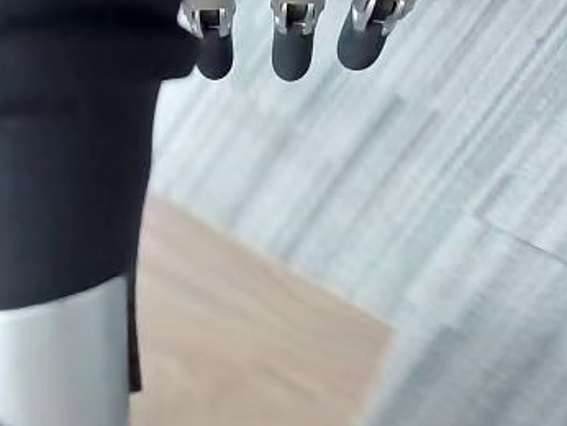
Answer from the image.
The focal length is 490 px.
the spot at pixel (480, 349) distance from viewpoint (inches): 25
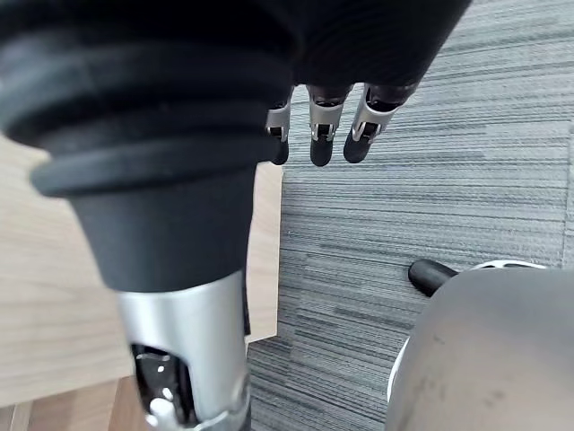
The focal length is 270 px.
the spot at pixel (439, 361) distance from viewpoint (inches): 6
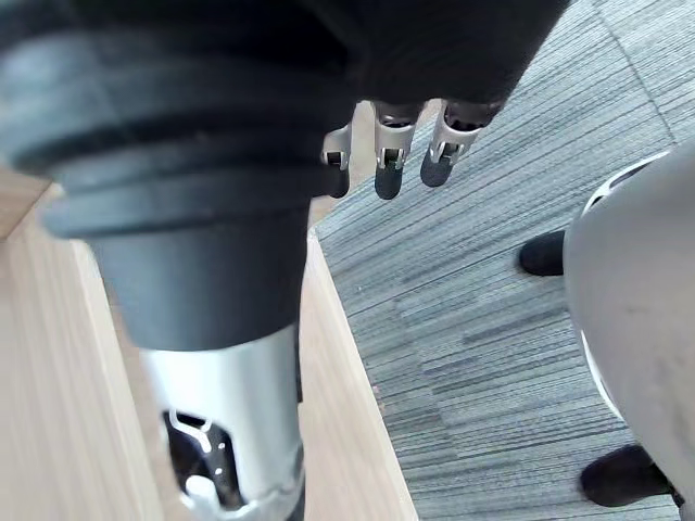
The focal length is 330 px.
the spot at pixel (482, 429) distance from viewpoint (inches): 23
